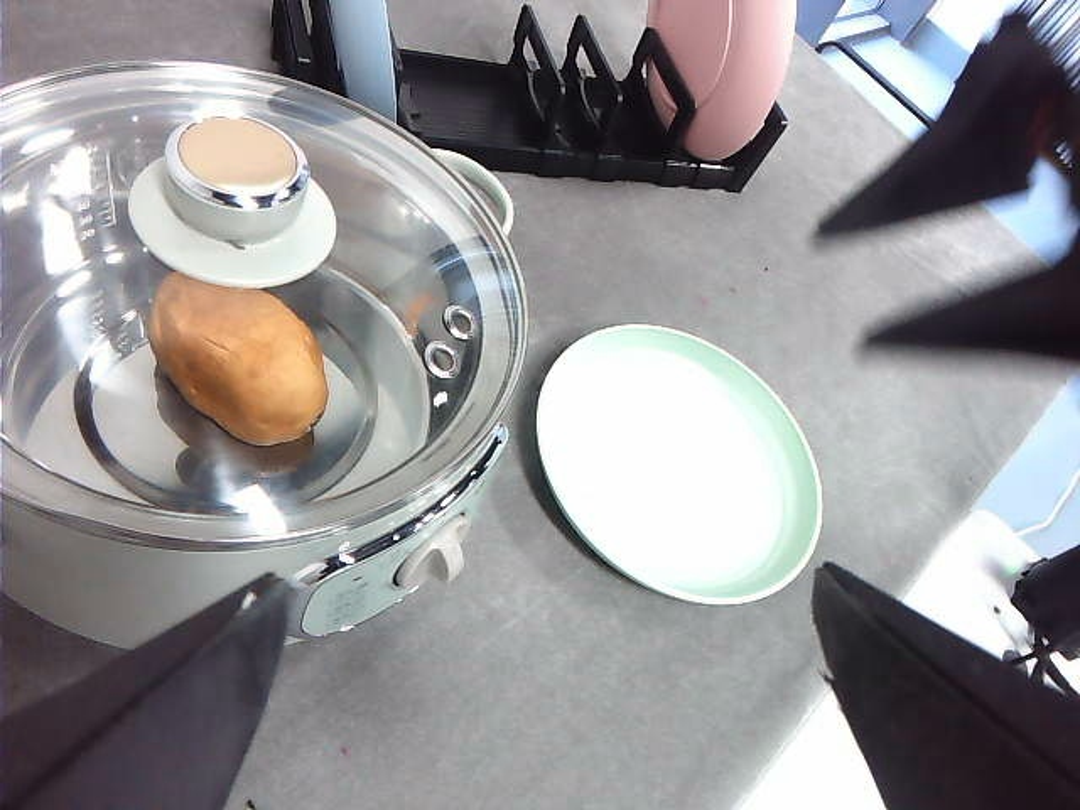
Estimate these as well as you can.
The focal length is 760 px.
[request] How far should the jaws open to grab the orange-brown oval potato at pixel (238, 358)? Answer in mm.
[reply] around 88 mm
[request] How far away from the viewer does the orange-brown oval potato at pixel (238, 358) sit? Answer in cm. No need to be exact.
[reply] around 33 cm
